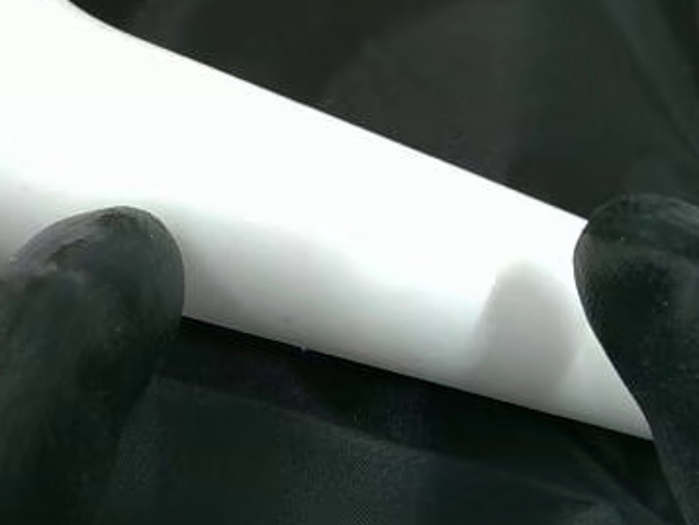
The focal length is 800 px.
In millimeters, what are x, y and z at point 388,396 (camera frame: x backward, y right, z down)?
(-134, 6, 22)

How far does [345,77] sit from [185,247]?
0.073 m

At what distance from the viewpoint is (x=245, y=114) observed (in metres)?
0.113

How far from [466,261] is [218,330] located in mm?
40

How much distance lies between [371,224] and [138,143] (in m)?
0.036

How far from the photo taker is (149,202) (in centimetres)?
10.6

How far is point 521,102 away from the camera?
7.63 inches

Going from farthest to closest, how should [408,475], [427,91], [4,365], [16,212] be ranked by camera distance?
[427,91], [408,475], [16,212], [4,365]

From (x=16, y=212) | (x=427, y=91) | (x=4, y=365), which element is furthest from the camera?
(x=427, y=91)

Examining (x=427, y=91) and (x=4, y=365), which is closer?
(x=4, y=365)

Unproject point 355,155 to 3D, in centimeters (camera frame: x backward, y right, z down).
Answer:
(-12.1, 0.1, -1.6)

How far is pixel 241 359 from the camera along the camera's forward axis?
126 mm

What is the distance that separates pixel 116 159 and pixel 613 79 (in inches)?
6.32

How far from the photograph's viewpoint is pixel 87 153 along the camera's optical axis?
100mm

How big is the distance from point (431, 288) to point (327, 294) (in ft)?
0.052

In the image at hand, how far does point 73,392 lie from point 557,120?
0.155 metres

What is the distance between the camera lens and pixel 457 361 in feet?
0.415

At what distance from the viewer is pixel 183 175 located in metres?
0.107

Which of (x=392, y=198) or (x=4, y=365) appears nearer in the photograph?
(x=4, y=365)

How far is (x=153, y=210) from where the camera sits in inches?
4.19

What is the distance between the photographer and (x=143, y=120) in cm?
10.4

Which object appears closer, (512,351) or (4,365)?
(4,365)

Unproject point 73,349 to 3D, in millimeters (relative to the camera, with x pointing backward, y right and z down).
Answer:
(-69, -24, 7)
